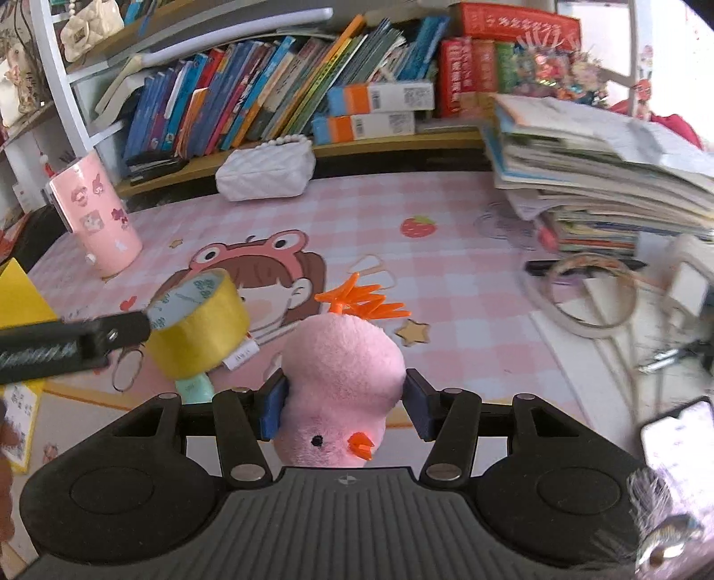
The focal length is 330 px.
* **the crowded bookshelf near (277, 89) depth value:** 45.4cm
* **closest between the pink cylindrical container near (96, 219) and the pink plush chick near (342, 375):** the pink plush chick
* **depth to the tape near (201, 330):** 21.1cm
* **pixel (412, 58) distance from lens:** 39.6cm
* **measured depth of pixel (595, 313):** 21.6cm
* **deeper object, pixel (625, 242) vs pixel (250, 188):** pixel (250, 188)
* **measured depth of pixel (533, 437):** 6.2cm
* **pixel (185, 351) z-depth:** 20.9cm
